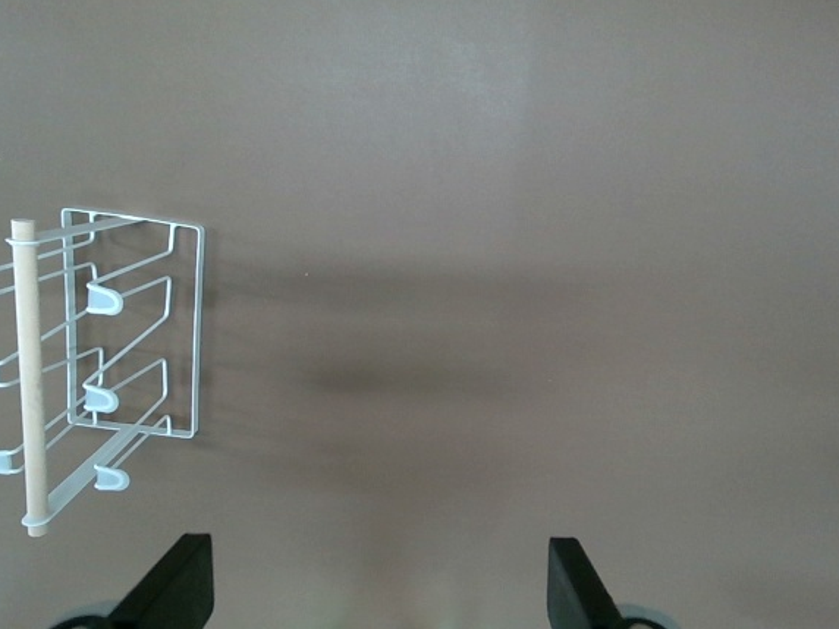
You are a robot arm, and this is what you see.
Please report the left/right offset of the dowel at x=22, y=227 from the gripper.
left 26.0 cm

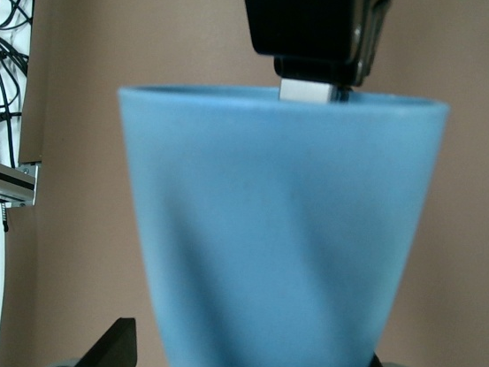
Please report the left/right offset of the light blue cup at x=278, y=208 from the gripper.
right 1.6 cm

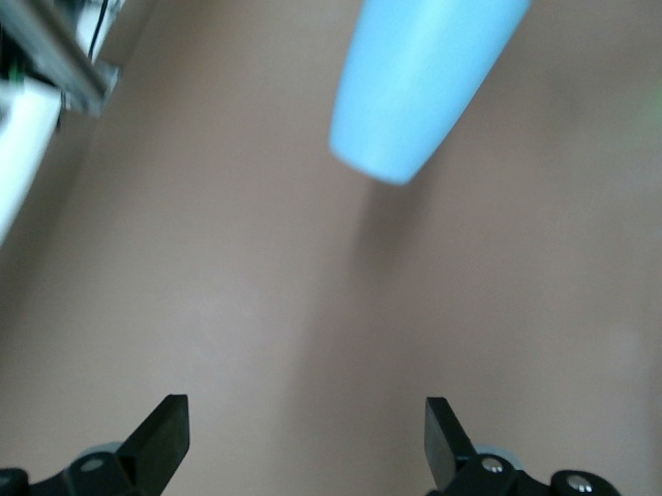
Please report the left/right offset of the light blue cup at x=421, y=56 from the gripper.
right 6.0 cm

